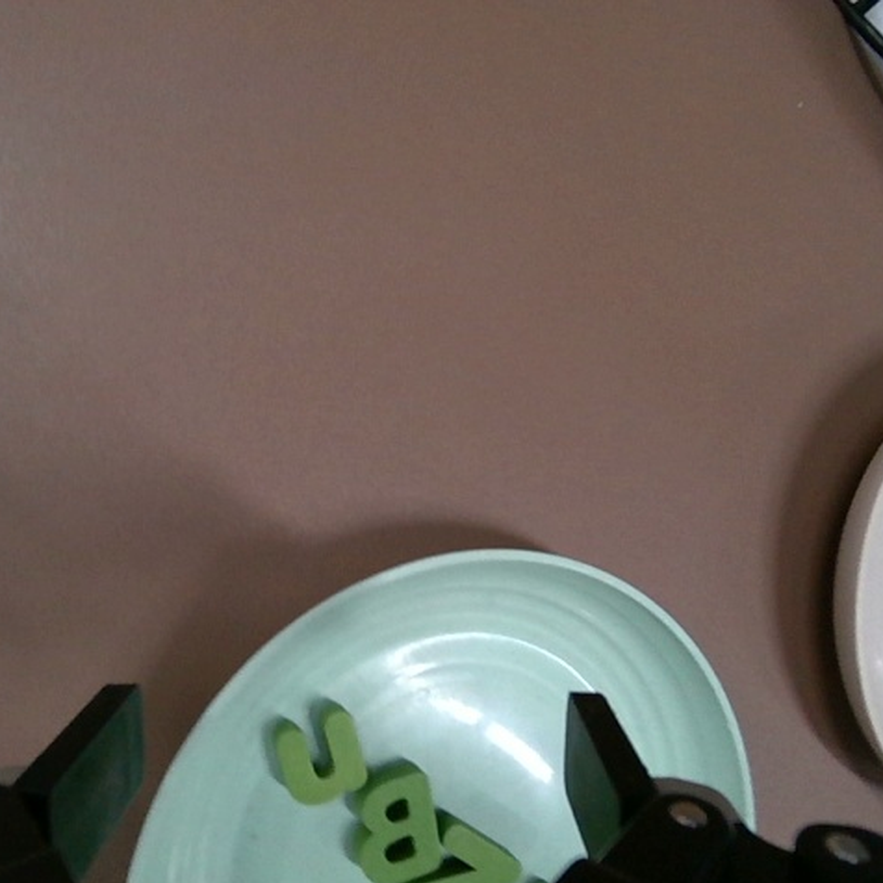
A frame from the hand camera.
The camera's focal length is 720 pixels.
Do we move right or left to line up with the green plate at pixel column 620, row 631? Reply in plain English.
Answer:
That's right.
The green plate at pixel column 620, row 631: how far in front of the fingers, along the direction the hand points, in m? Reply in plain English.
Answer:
Something like 0.069 meters.
